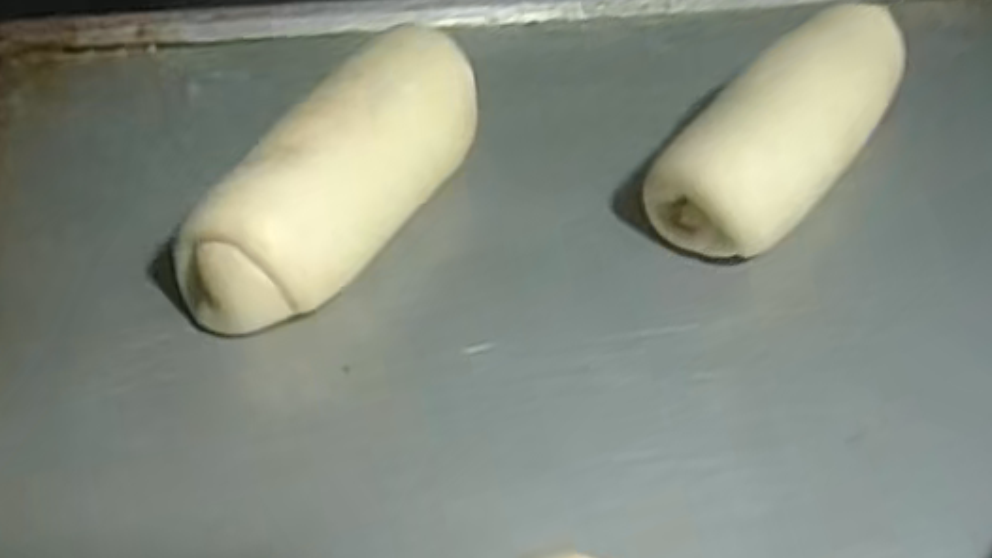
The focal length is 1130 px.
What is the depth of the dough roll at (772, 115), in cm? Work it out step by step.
Endpoints: (669, 246), (896, 19)
Real size ≈ 8.4 cm
Size in the image = √((896 - 669)² + (246 - 19)²) = 321 px
Depth = focal length · real size / size in the image = 1130 · 8.4 / 321 = 29.6 cm
